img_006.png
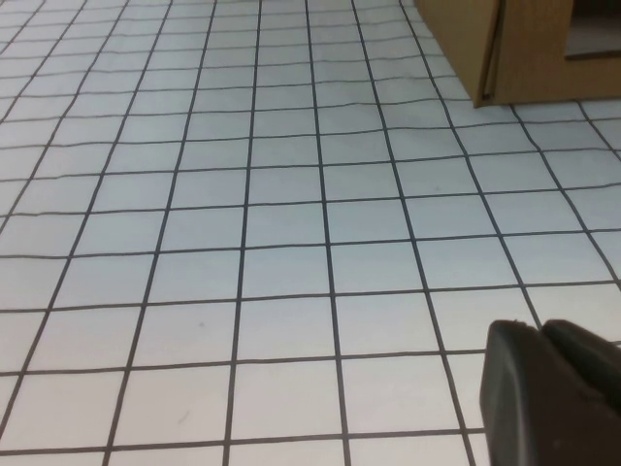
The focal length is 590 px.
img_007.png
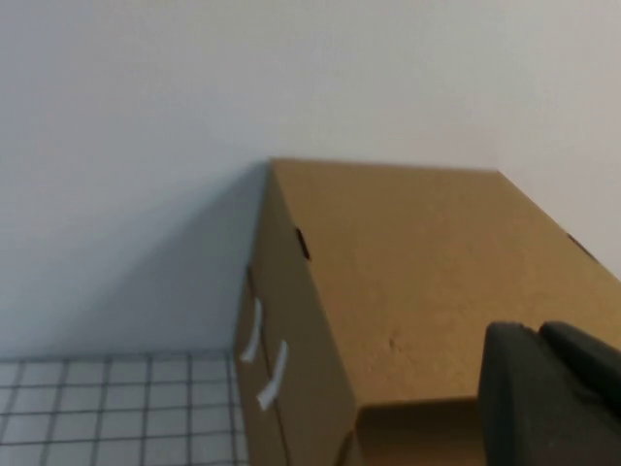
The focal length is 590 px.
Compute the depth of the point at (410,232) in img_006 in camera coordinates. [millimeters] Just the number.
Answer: 327
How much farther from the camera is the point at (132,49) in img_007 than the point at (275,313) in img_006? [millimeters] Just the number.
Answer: 247
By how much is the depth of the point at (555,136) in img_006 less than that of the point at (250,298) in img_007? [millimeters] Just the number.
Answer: 289
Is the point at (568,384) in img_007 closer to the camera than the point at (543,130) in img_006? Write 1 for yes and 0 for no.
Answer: 1
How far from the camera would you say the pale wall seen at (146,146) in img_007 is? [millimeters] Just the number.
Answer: 586
